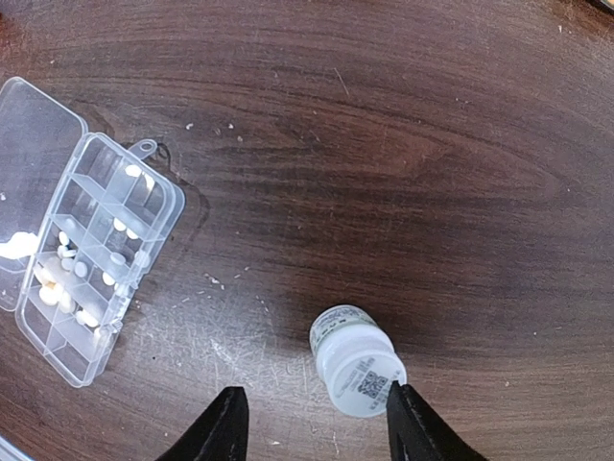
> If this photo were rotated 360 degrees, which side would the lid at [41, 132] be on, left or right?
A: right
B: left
B: left
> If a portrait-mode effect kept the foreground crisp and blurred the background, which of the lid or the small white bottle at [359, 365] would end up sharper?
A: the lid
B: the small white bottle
B: the small white bottle
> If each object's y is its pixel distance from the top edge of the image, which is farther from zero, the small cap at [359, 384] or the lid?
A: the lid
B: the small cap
B: the small cap
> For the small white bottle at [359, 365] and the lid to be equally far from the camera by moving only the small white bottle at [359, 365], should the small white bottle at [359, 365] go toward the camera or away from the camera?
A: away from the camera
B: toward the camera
A: away from the camera
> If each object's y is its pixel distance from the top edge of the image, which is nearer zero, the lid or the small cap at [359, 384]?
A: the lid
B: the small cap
A: the lid
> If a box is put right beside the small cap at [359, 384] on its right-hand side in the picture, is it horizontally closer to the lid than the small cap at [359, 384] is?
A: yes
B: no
B: no
